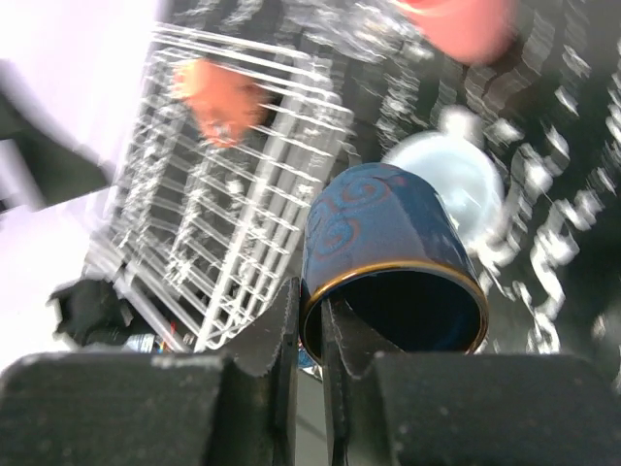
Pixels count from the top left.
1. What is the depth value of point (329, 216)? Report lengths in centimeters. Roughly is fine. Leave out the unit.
14
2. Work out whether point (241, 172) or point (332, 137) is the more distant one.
point (241, 172)
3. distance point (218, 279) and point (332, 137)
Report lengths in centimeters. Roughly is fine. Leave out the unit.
25
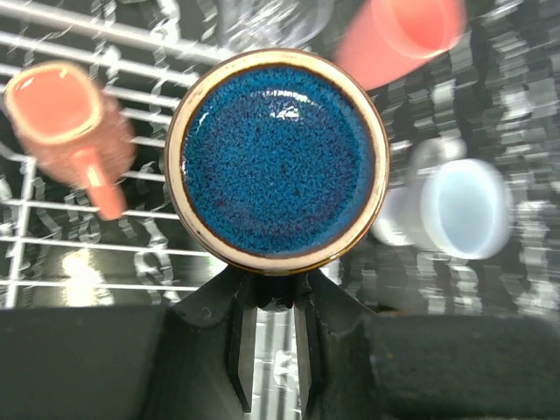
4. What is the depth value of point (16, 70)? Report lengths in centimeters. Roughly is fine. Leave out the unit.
28
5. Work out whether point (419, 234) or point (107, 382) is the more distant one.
point (419, 234)
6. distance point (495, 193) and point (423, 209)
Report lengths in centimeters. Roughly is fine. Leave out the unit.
8
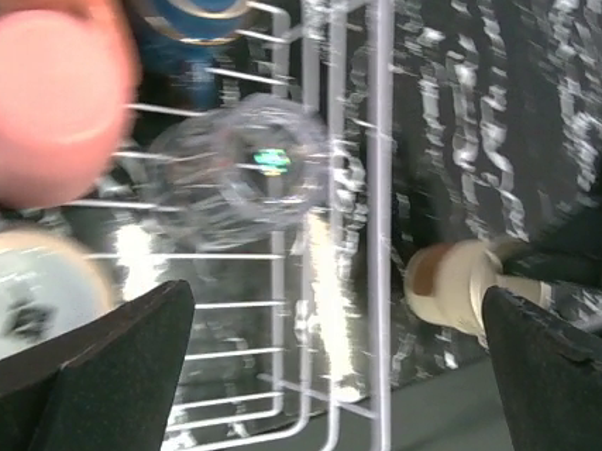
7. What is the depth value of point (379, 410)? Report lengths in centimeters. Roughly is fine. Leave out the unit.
29
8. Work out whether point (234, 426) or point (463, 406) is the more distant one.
point (463, 406)
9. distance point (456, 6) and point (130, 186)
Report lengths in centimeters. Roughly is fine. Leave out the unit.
33
